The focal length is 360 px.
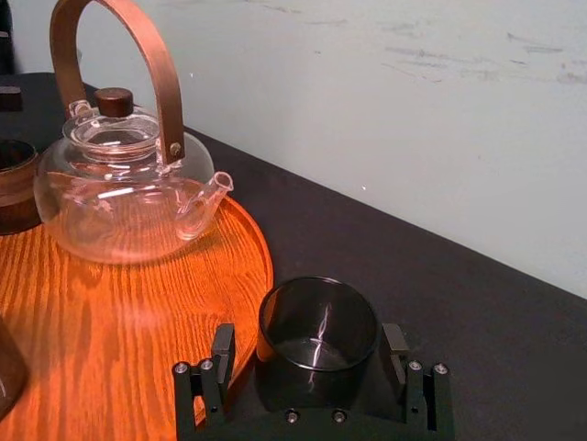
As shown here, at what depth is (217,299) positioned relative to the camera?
0.272m

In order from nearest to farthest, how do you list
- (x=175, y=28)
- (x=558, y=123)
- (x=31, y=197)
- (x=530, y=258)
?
(x=558, y=123) → (x=31, y=197) → (x=530, y=258) → (x=175, y=28)

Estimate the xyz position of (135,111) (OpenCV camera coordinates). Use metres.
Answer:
(-0.131, -0.093, 0.293)

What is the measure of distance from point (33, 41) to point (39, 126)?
421 mm

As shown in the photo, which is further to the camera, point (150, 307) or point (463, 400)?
point (150, 307)

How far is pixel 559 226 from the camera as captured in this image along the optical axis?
1.014 ft

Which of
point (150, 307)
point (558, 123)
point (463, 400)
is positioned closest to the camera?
point (463, 400)

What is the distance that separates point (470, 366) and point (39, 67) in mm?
1008

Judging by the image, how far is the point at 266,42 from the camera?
41.5 centimetres

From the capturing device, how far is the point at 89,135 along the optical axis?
0.269m

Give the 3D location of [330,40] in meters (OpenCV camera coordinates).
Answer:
(0.036, -0.189, 0.367)

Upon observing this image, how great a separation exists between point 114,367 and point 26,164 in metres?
0.193

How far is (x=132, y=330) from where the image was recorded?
243 millimetres

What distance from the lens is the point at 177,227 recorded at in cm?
27.7

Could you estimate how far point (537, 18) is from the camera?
0.264m

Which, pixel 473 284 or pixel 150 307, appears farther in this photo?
pixel 473 284

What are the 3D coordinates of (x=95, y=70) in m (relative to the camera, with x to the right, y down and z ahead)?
(-0.373, -0.291, 0.669)

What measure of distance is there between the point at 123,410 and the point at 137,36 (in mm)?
220

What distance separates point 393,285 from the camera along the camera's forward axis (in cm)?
30.5

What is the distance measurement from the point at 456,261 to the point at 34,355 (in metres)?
0.338

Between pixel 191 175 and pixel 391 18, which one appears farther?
pixel 391 18

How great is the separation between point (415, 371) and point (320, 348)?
0.102 m

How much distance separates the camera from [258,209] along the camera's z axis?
15.23 inches
